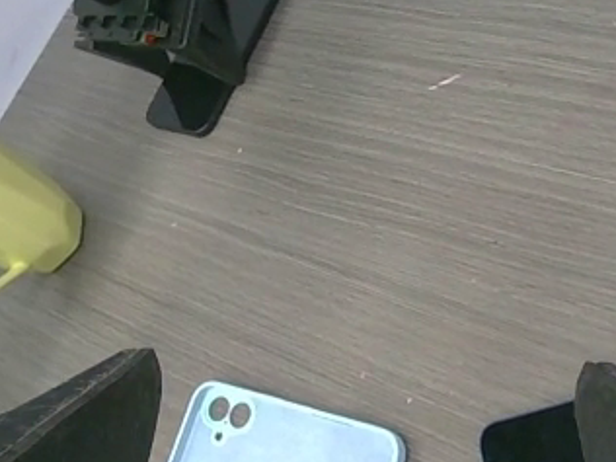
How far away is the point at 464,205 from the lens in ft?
1.512

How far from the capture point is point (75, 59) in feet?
2.375

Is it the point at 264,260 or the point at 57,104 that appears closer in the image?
the point at 264,260

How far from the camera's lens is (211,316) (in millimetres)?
521

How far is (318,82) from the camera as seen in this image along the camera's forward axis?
1.846 feet

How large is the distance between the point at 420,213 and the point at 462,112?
0.074 m

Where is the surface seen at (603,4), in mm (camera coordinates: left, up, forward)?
(-185, 141, 472)

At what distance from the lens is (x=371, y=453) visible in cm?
41.8

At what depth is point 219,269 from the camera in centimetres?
53.4

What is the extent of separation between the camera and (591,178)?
0.427 metres

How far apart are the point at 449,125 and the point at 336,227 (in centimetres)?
9.8

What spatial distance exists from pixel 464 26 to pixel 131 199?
282 mm

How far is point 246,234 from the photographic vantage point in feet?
1.758

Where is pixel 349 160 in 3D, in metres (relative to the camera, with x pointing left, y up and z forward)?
(-0.029, 0.047, 0.520)

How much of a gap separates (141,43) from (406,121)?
0.185 meters

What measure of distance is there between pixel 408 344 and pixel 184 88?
0.961 feet

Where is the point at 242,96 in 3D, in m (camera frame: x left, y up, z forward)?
(0.048, 0.101, 0.596)

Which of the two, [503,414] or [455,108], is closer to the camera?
[503,414]

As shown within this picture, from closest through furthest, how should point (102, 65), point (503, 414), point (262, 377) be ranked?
1. point (503, 414)
2. point (262, 377)
3. point (102, 65)

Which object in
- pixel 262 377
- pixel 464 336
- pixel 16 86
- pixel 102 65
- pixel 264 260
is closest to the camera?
pixel 464 336

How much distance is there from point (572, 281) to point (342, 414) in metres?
0.152

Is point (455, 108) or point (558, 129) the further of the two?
point (455, 108)

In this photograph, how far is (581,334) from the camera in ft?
1.286
